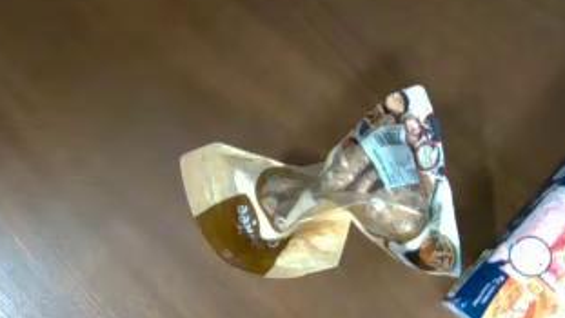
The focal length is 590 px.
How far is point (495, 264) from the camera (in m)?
0.41
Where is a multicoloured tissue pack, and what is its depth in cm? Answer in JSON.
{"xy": [525, 297], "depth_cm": 39.6}
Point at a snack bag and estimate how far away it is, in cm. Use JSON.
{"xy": [277, 209], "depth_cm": 44.3}
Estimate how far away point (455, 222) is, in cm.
43.5
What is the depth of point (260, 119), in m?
0.51
